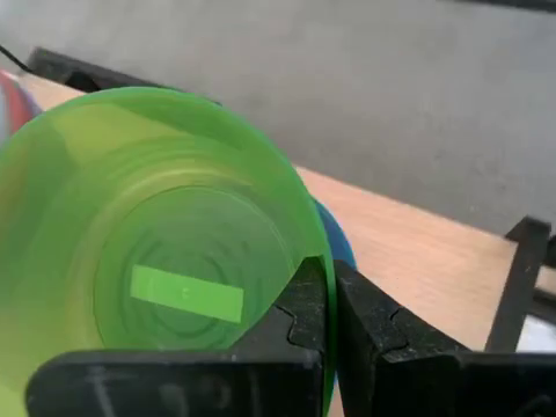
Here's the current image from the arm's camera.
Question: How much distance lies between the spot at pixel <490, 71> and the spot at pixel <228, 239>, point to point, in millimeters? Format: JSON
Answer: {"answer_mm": 1467}

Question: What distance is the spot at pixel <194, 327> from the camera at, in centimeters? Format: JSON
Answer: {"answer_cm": 15.0}

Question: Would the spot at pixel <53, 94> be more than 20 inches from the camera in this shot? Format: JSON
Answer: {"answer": false}

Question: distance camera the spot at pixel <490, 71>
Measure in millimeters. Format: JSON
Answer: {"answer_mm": 1294}

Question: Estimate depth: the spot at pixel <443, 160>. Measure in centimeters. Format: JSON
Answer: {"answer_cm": 120.3}

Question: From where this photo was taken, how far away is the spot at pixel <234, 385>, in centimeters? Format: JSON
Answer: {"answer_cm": 3.5}

